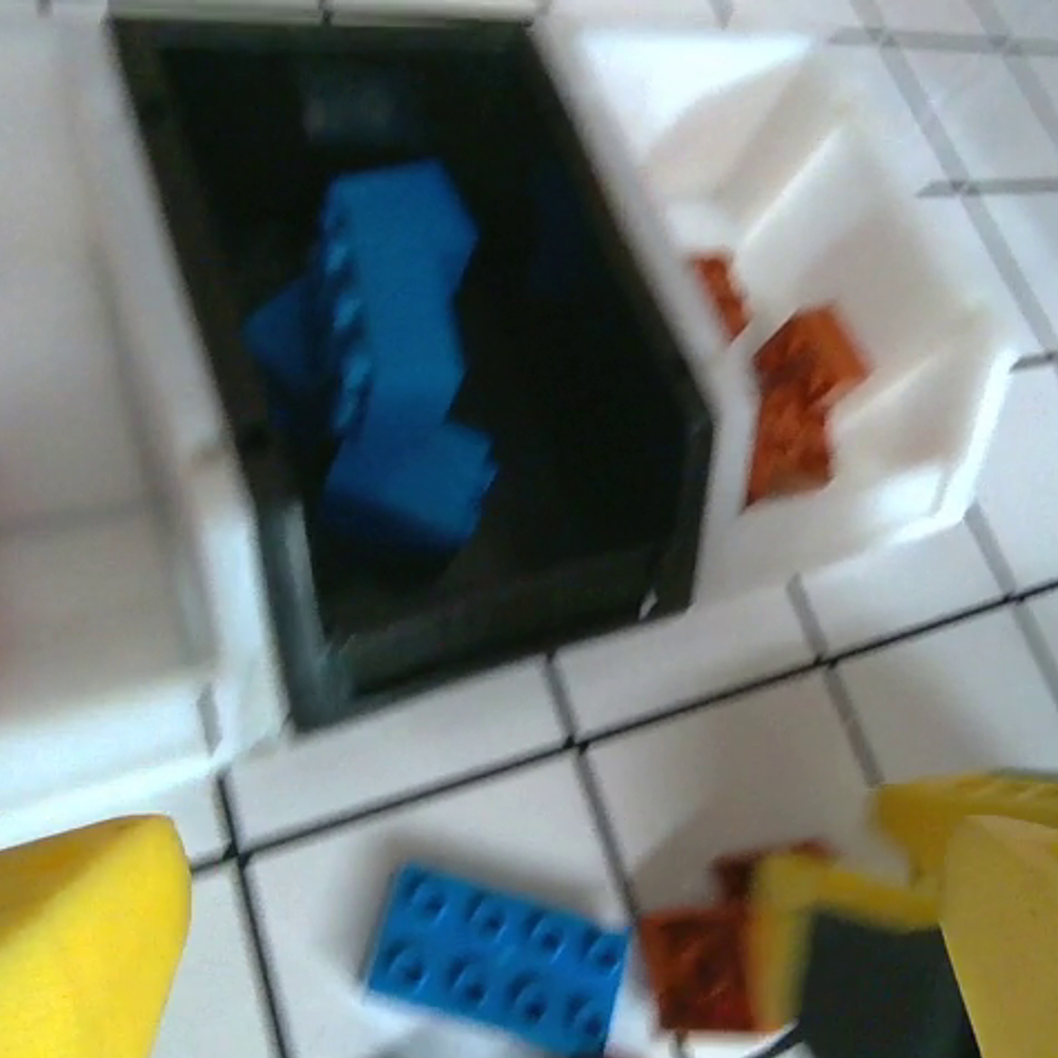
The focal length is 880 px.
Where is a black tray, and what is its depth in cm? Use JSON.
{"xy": [580, 388], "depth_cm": 27.5}
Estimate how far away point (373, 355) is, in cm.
18.7
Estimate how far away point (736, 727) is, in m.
0.288
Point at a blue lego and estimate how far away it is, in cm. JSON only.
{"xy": [471, 952], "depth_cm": 21.8}
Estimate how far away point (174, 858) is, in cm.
9.1
